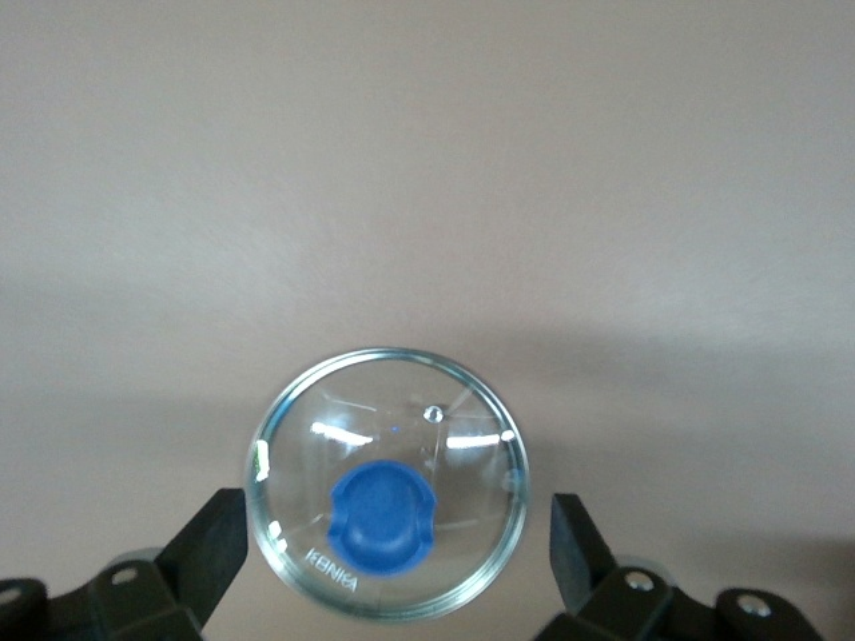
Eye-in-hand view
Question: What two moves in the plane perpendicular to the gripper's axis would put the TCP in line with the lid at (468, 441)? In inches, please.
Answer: right: 1.3 in, down: 0.9 in

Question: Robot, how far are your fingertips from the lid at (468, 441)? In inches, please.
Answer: 6.4 in

